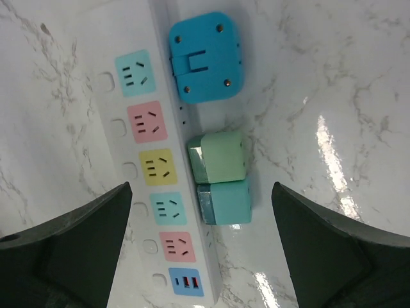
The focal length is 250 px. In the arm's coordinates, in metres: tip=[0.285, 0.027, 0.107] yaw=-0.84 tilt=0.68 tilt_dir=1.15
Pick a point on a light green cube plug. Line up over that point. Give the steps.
Light green cube plug: pixel (218, 157)
Where the gripper would land: (226, 159)
Gap right in the image ≈ -0.007 m
Gap up in the image ≈ 0.001 m
Image right, in the arm's axes = (cos(yaw), sin(yaw)) = (cos(-0.84), sin(-0.84)) = (0.667, -0.745)
Image up, in the arm's axes = (-sin(yaw), cos(yaw)) = (0.745, 0.667)
Move = gap right × image right + gap up × image up = -0.007 × (0.667, -0.745) + 0.001 × (0.745, 0.667) = (-0.004, 0.006) m
Target = tip + move = (0.285, 0.027) + (-0.004, 0.006) = (0.281, 0.033) m
Distance to move = √((-0.004)² + 0.006²) = 0.007 m
Lined up already (within 0.02 m)? 0.007 < 0.02, so yes
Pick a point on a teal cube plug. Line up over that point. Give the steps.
Teal cube plug: pixel (225, 202)
Where the gripper would land: (226, 159)
Gap right in the image ≈ -0.001 m
Gap up in the image ≈ -0.040 m
Image right, in the arm's axes = (cos(yaw), sin(yaw)) = (cos(-0.84), sin(-0.84)) = (0.667, -0.745)
Image up, in the arm's axes = (-sin(yaw), cos(yaw)) = (0.745, 0.667)
Move = gap right × image right + gap up × image up = -0.001 × (0.667, -0.745) + (-0.040) × (0.745, 0.667) = (-0.030, -0.026) m
Target = tip + move = (0.285, 0.027) + (-0.030, -0.026) = (0.255, 0.001) m
Distance to move = √((-0.030)² + (-0.026)²) = 0.040 m
Lined up already (within 0.02 m)? 0.040 ≥ 0.02, so no
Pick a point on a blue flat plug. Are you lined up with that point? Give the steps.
Blue flat plug: pixel (205, 58)
Where the gripper would land: (226, 159)
Gap right in the image ≈ -0.017 m
Gap up in the image ≈ 0.081 m
Image right, in the arm's axes = (cos(yaw), sin(yaw)) = (cos(-0.84), sin(-0.84)) = (0.667, -0.745)
Image up, in the arm's axes = (-sin(yaw), cos(yaw)) = (0.745, 0.667)
Move = gap right × image right + gap up × image up = -0.017 × (0.667, -0.745) + 0.081 × (0.745, 0.667) = (0.049, 0.067) m
Target = tip + move = (0.285, 0.027) + (0.049, 0.067) = (0.334, 0.094) m
Distance to move = √(0.049² + 0.067²) = 0.083 m
Lined up (within 0.02 m)? 0.083 ≥ 0.02, so no
